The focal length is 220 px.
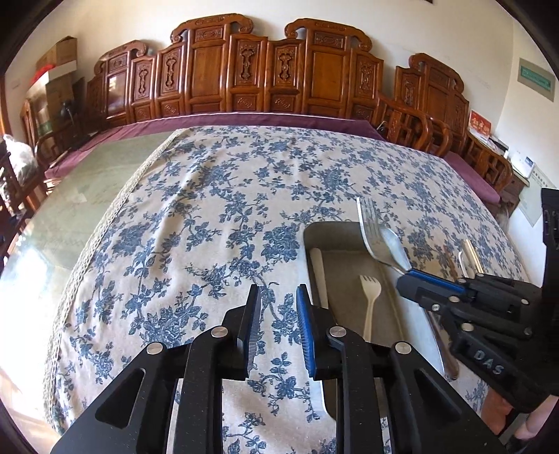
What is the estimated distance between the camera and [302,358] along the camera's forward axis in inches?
7.53

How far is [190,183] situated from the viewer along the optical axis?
1.192 ft

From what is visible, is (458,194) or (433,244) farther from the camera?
(458,194)

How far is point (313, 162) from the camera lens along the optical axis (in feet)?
1.49

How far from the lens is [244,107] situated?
3.579 feet

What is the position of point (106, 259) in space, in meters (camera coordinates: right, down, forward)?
(-0.258, 0.032, 0.245)

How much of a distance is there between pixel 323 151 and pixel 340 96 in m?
0.86

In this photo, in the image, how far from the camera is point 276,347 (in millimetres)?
198

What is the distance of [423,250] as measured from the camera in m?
0.30

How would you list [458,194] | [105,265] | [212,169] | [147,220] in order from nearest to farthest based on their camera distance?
[105,265]
[147,220]
[212,169]
[458,194]

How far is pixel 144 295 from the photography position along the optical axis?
0.723ft

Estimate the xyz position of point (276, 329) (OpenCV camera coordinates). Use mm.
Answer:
(-3, 96, 211)

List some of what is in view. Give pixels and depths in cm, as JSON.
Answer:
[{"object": "floral tablecloth", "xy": [210, 210], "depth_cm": 32.7}]

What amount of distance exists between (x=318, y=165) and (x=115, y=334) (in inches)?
18.53

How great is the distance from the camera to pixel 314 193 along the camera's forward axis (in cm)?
36.3

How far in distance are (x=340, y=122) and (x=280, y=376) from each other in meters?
1.20

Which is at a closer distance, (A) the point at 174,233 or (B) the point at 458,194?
(A) the point at 174,233

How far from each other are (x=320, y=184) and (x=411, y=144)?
0.73m
